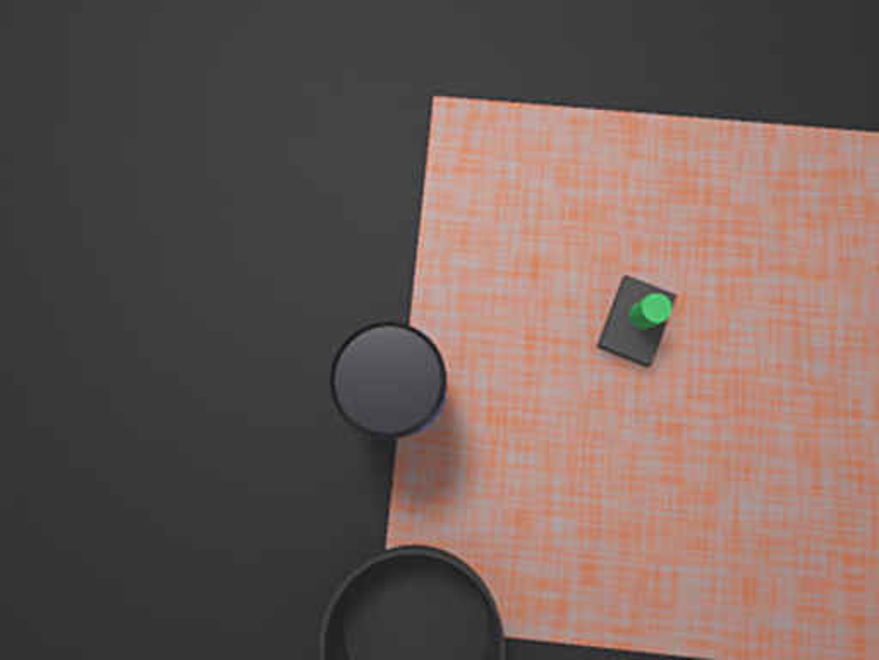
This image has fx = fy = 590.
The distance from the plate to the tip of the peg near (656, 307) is 3.2 cm.
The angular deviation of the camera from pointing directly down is 9 degrees.
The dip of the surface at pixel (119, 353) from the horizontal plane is 0 degrees.
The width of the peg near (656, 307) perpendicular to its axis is 2.2 cm.
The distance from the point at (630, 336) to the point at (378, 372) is 21.5 cm.
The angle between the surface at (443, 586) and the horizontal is 0 degrees.
